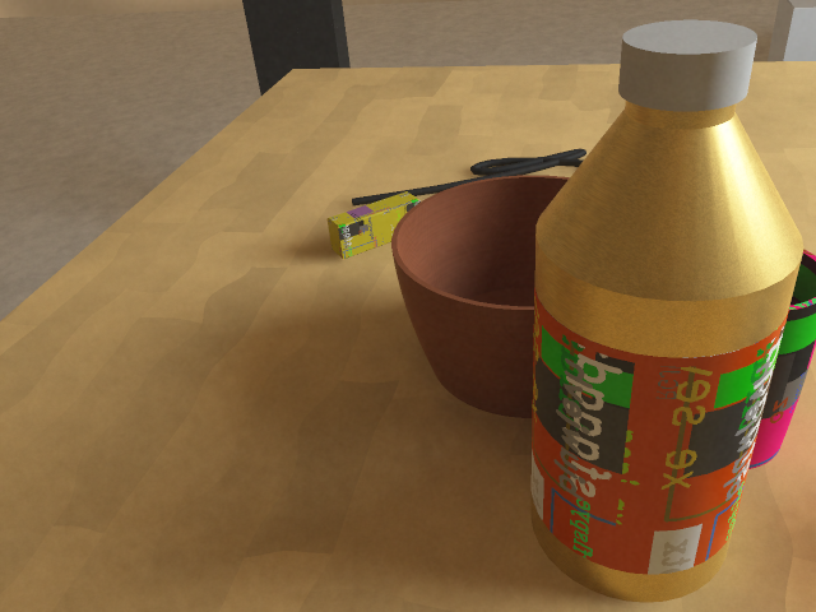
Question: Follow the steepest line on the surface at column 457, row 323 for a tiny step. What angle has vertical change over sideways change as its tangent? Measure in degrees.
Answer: 84 deg

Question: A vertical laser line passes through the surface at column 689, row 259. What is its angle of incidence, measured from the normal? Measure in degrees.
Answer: 57 deg

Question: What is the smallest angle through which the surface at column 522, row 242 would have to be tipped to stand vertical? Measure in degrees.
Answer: 12 deg

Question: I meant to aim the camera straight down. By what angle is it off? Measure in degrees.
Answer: 56 deg

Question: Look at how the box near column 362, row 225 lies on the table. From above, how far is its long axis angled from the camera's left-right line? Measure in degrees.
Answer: 31 deg

